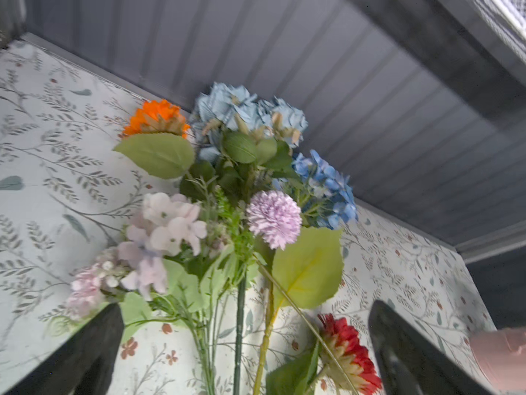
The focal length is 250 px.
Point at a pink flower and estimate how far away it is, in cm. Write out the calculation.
Pixel: (272, 209)
Endpoints: (251, 198), (297, 236)
Size in pixels = sqrt((297 - 251)^2 + (236 - 198)^2) = 60 px
True size ≈ 6.3 cm
Depth = focal length * true size / size in pixels = 250 * 6.3 / 60 = 26.2 cm
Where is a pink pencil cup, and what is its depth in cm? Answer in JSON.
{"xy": [518, 366], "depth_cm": 45.0}
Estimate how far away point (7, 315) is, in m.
0.220
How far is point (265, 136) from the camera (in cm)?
35.1
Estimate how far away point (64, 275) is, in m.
0.253
